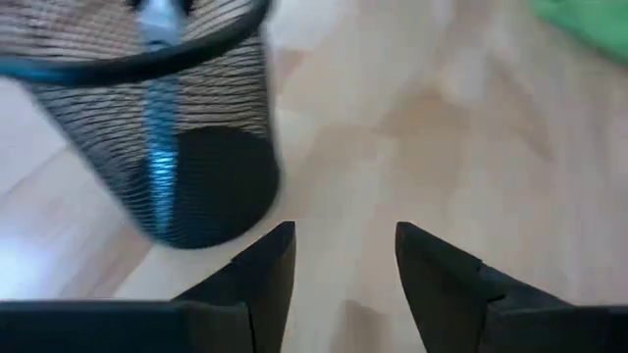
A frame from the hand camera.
Please report the left/right offset of the cloth at x=587, y=23 from the gripper. In centimeters, please. Reply in plain English.
21.2 centimetres right, more or less.

Forward gap along the approach axis between gripper tips and the cloth at x=587, y=23? In centimeters, please. Reply in plain English.
The cloth at x=587, y=23 is 19.3 centimetres ahead.

In the wrist camera, up or down from the end effector centerline, how far is the cloth at x=587, y=23? In centimeters, please. Reply in plain English.
Should be 8.8 centimetres up.

